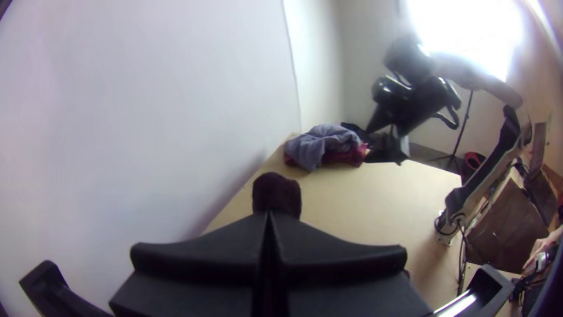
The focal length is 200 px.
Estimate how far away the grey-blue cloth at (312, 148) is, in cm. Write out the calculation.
True span ≈ 22.2 cm
Opposite edges: (293, 159), (348, 129)
Span in the image = √((348 − 293)² + (159 − 129)²) = 63 px
Distance = focal length × true span / span in the image = 200 × 22.2 / 63 = 70.5 cm
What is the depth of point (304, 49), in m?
1.019
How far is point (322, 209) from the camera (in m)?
0.566
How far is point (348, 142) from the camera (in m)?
0.655
